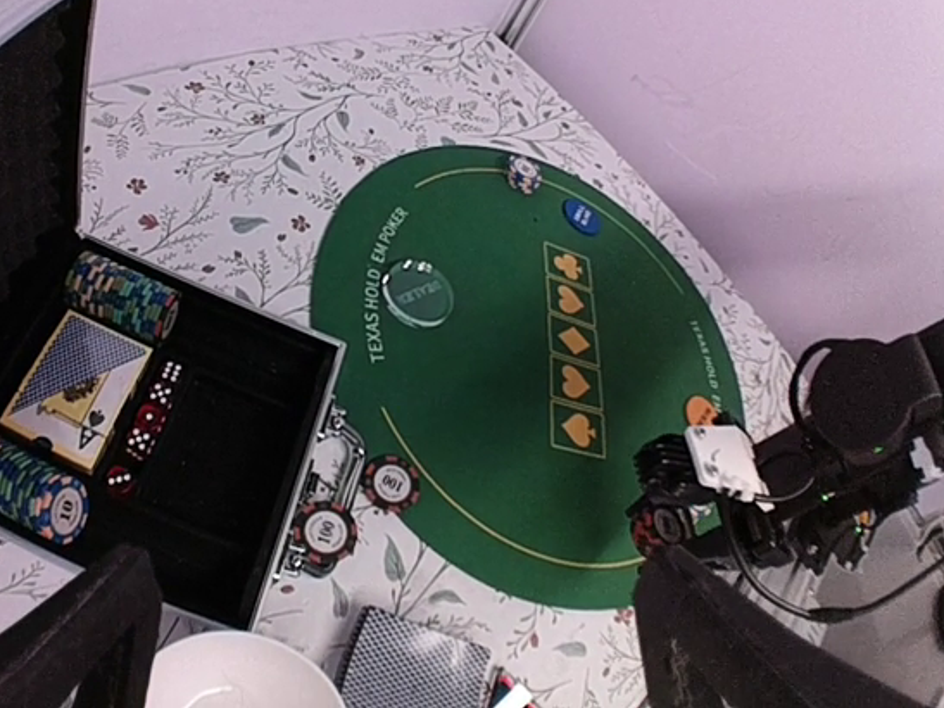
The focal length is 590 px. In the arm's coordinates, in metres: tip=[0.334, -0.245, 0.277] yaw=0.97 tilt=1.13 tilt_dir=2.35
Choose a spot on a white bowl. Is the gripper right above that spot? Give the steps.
White bowl: pixel (214, 670)
Going straight down, the gripper lands at: (244, 632)
Error right in the picture ≈ -0.011 m
Error up in the picture ≈ -0.022 m
Picture right, in the arm's axes = (cos(yaw), sin(yaw)) = (cos(0.97), sin(0.97)) = (0.565, 0.825)
Picture up, in the arm's axes = (-sin(yaw), cos(yaw)) = (-0.825, 0.565)
Move = error right * picture right + error up * picture up = -0.011 * (0.565, 0.825) + (-0.022) * (-0.825, 0.565) = (0.012, -0.022) m
Target = tip + move = (0.334, -0.245) + (0.012, -0.022) = (0.346, -0.267) m
Length of the move = sqrt(0.012^2 + (-0.022)^2) = 0.025 m
Lined up (within 0.02 m)? 0.025 >= 0.02, so no
